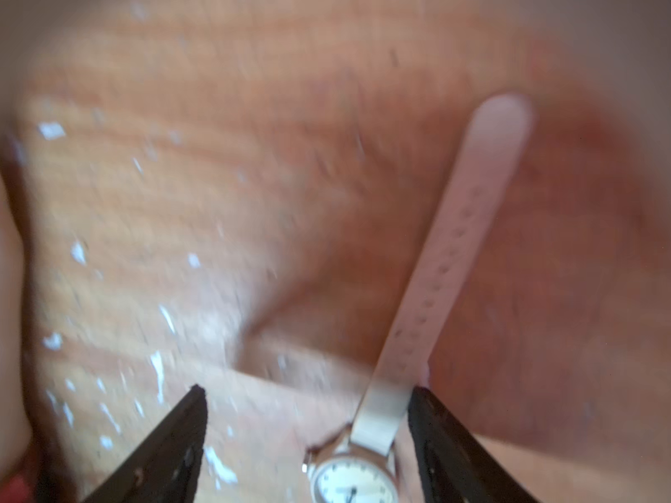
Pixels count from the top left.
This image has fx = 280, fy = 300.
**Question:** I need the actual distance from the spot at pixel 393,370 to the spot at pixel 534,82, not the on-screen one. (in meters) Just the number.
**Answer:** 0.087

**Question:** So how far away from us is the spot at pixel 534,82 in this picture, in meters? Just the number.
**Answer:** 0.077

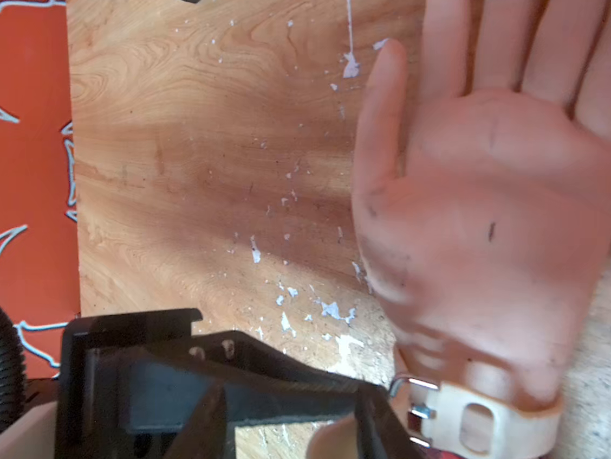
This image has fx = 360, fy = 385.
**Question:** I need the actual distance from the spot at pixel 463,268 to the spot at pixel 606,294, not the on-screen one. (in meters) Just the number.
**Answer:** 0.054

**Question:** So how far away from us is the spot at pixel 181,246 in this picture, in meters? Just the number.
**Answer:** 0.357

